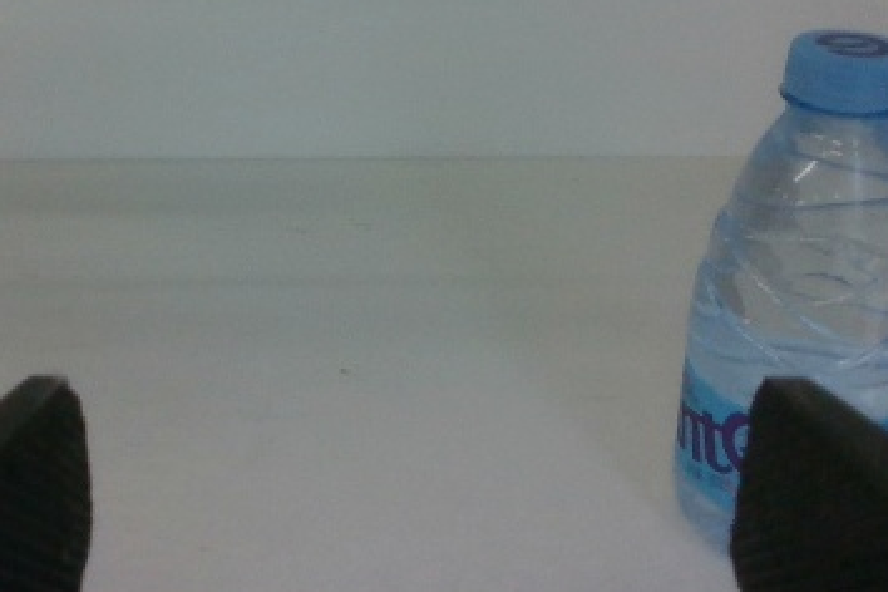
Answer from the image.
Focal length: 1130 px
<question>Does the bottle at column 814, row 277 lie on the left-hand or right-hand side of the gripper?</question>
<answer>right</answer>
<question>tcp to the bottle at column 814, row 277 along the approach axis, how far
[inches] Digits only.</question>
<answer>7.2</answer>
